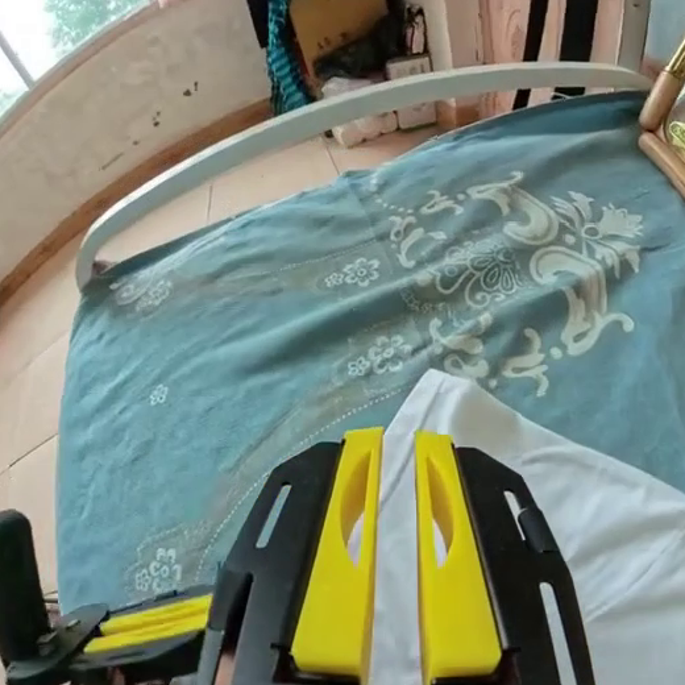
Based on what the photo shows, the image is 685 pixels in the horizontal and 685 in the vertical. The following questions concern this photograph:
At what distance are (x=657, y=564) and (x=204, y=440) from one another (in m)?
0.38

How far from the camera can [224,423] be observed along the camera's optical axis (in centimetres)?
32.6

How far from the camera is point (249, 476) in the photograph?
0.953ft

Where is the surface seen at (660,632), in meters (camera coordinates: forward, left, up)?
(0.127, -0.209, -0.177)

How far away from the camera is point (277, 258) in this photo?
0.43m

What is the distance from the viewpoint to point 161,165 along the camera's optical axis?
243.0cm

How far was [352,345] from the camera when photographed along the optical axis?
33.0 cm

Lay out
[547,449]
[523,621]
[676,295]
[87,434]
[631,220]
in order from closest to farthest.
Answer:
[523,621] → [547,449] → [676,295] → [631,220] → [87,434]

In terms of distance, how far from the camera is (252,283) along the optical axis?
41.8 centimetres

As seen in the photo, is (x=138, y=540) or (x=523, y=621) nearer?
(x=523, y=621)

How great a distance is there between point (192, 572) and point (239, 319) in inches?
9.84

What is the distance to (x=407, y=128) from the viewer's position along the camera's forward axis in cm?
170.2

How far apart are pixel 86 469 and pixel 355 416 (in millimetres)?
321

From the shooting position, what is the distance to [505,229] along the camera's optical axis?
35.7 centimetres

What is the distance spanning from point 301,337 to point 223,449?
0.12m

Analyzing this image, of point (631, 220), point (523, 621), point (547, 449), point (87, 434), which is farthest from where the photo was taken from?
point (87, 434)

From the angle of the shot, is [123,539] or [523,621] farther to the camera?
[123,539]

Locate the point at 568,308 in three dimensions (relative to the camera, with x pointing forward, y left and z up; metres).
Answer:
(0.289, -0.194, 0.039)

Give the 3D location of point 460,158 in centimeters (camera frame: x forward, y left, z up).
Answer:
(44.5, -14.0, 24.4)

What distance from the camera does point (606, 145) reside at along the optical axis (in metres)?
0.40

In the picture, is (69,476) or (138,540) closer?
(138,540)

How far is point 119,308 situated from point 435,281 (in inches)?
16.61

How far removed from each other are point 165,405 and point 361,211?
0.989 ft
